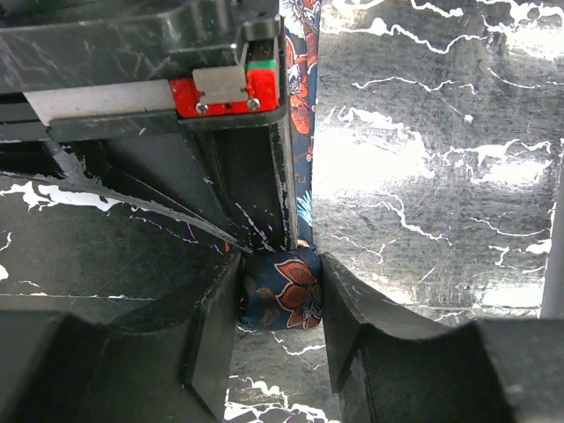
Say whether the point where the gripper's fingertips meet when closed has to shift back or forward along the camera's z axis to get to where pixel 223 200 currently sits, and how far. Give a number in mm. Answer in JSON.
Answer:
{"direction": "back", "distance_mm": 38}

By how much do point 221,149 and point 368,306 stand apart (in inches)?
2.28

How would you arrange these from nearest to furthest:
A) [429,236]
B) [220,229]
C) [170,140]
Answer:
[170,140]
[220,229]
[429,236]

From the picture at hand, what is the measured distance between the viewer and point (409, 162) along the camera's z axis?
0.159 m

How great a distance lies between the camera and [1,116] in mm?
76

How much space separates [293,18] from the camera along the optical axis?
135mm

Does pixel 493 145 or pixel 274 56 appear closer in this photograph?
pixel 274 56

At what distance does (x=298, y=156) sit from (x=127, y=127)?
8.6 cm

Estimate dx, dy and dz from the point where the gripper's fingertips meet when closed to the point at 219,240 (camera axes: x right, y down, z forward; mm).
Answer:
(-26, -8, 3)

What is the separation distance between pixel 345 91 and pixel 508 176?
9.2cm

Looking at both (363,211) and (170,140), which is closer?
(170,140)

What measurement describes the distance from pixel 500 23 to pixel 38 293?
23.9 cm

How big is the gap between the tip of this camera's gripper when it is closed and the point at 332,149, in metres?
0.054

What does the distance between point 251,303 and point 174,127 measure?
7.9cm

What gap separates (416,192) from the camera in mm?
161

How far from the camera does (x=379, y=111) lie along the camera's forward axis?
6.10 inches

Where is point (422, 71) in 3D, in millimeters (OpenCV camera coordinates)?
(64, -65, 156)

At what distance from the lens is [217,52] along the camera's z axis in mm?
57

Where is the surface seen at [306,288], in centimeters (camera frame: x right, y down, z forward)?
(0.9, 2.8, 13.1)

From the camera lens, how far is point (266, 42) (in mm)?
68

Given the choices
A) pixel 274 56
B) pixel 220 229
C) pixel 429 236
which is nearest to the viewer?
pixel 274 56

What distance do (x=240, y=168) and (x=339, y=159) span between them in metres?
0.066

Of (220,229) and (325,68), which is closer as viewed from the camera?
(220,229)

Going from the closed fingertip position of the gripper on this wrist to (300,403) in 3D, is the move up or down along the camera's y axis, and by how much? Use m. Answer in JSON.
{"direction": "down", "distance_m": 0.072}

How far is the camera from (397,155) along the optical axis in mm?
158

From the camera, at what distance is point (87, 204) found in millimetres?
143

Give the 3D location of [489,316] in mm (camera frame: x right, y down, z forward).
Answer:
(109, 54, 180)
